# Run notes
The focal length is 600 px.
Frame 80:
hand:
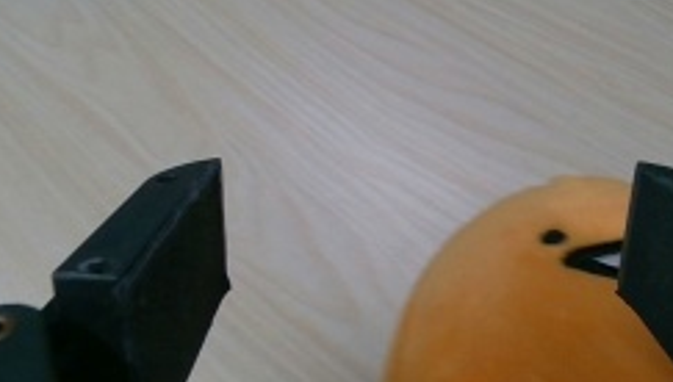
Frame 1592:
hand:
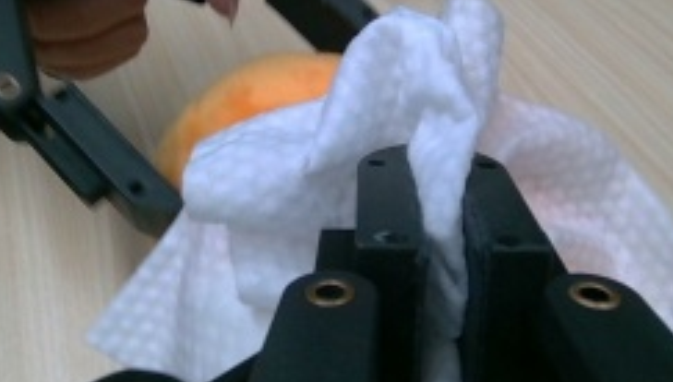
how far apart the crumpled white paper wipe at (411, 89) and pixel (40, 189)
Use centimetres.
20.3 centimetres.
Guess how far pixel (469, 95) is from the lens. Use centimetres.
11.2 centimetres.
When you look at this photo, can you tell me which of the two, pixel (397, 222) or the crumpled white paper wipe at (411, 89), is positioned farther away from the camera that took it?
The crumpled white paper wipe at (411, 89).
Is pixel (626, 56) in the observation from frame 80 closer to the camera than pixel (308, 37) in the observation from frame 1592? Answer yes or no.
No.
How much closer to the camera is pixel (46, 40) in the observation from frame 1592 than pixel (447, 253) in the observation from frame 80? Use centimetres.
4.8 centimetres.
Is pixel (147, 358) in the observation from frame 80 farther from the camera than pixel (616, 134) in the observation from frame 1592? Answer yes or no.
No.
